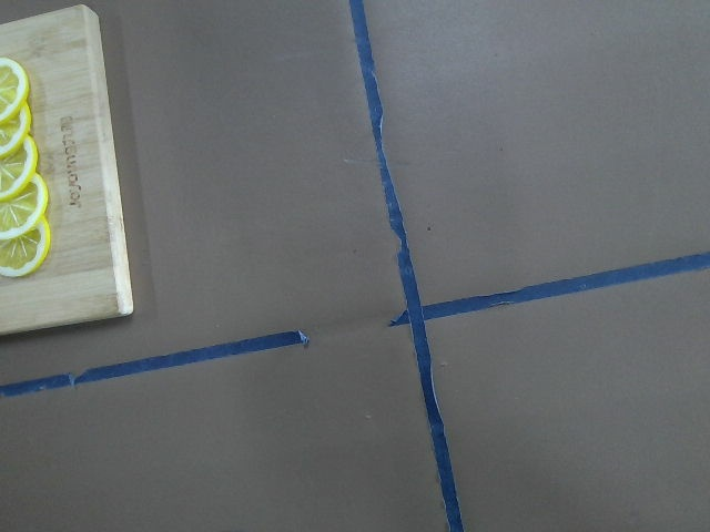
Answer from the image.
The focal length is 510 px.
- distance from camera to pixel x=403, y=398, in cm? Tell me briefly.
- Relative to the camera, pixel x=403, y=398 sits at a depth of 36.1 cm.
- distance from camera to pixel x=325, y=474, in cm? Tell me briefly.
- Relative to the camera, pixel x=325, y=474 sits at a depth of 36.8 cm.
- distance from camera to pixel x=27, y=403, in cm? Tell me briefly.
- Relative to the camera, pixel x=27, y=403 sits at a depth of 40.5 cm.
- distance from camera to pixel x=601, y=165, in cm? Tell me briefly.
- Relative to the camera, pixel x=601, y=165 sits at a depth of 34.8 cm.
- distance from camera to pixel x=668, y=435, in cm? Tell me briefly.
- Relative to the camera, pixel x=668, y=435 sits at a depth of 33.6 cm.
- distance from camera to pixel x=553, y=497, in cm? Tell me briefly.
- Relative to the camera, pixel x=553, y=497 sits at a depth of 34.5 cm.
